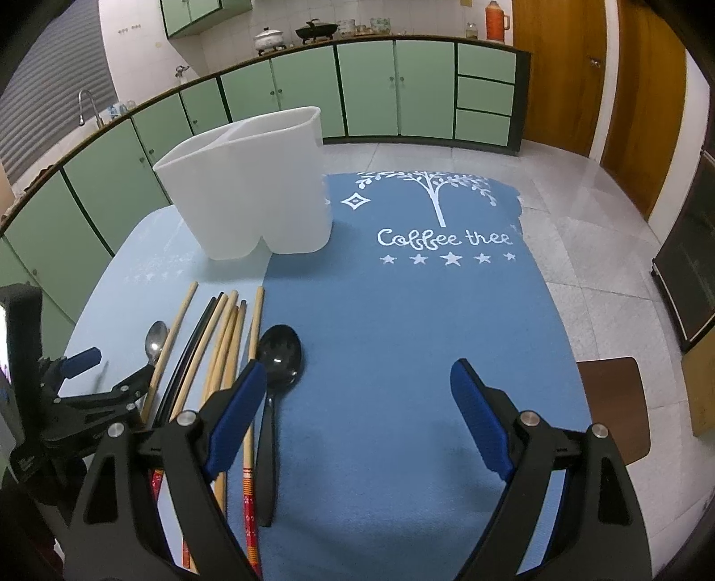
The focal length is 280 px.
Question: Judging from the image, how far is the spot at 514,291 from the spot at 246,345 in mm?
Answer: 222

Question: How far away does the spot at 144,153 sit from the point where this was shot in mm?
Answer: 1034

Question: For this image, is the spot at 347,323 less than 500 mm away from the camera?
Answer: yes

